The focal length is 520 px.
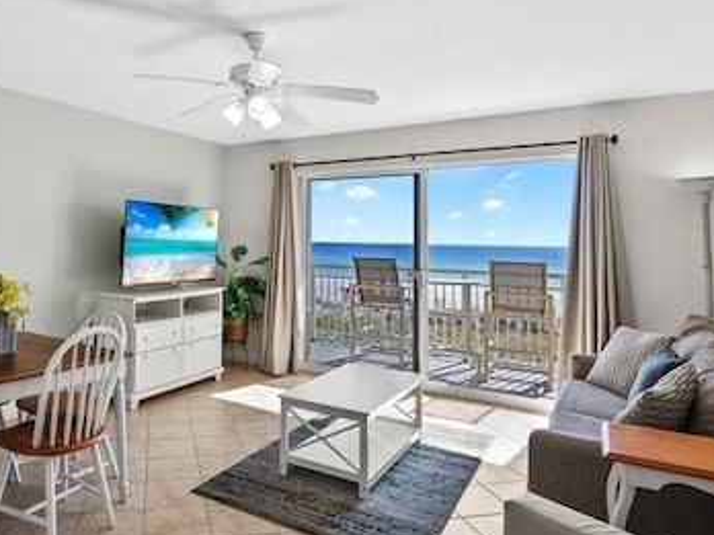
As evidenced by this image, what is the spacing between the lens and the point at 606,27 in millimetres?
2779

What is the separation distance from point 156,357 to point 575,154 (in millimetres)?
3593

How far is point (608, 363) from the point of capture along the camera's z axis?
11.5 ft

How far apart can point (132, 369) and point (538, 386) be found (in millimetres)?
3579

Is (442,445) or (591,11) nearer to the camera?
(591,11)

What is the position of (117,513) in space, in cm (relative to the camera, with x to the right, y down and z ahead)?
(-115, 117, 239)

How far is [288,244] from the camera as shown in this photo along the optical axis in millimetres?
5102

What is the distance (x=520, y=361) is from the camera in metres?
5.55

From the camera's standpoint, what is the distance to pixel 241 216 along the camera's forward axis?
5481mm

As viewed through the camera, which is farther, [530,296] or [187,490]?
[530,296]

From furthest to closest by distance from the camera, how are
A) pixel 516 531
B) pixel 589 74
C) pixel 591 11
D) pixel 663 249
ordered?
pixel 663 249, pixel 589 74, pixel 591 11, pixel 516 531

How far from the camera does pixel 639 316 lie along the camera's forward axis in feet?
14.0

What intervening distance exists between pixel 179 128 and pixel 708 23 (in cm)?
377

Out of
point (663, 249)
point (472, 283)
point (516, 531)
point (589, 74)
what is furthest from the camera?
point (472, 283)

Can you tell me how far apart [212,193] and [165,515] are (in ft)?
11.9

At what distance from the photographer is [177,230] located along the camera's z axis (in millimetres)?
4492

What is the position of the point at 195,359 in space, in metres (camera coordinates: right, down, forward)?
(-1.45, 0.81, 4.46)

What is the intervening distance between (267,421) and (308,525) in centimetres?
137

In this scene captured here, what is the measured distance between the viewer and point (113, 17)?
2.22 m

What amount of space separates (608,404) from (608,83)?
6.70 feet

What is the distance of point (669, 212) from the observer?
13.7 feet

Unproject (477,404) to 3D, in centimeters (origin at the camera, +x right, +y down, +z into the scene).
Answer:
(89, 109, 459)
